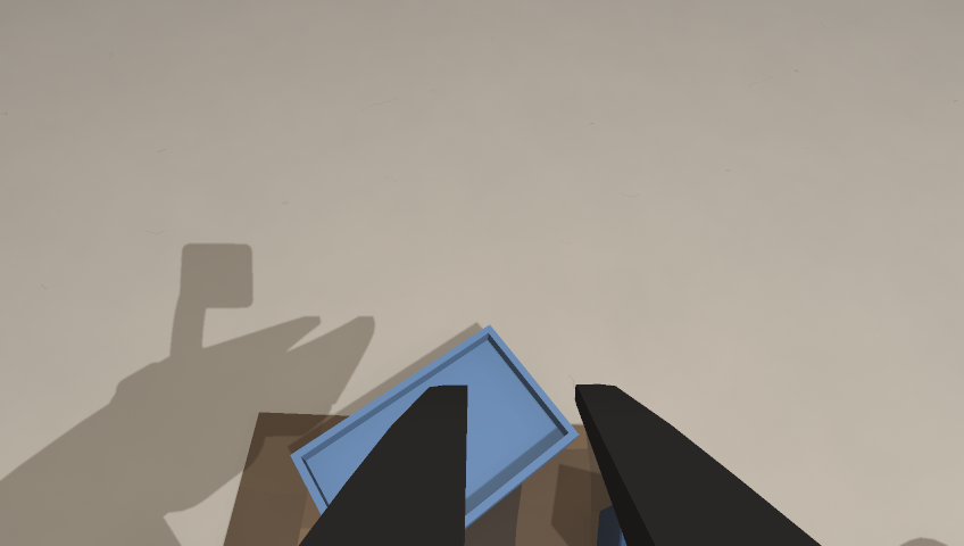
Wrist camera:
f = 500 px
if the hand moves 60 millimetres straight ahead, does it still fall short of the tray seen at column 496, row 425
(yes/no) Yes
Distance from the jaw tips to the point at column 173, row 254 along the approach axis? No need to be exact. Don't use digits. Two hundred twenty-six millimetres
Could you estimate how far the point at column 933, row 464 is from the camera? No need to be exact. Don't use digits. Two hundred seventy-three millimetres
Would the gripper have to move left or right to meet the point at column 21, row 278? Left
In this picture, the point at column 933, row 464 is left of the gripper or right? Right
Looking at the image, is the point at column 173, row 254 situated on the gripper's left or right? Left
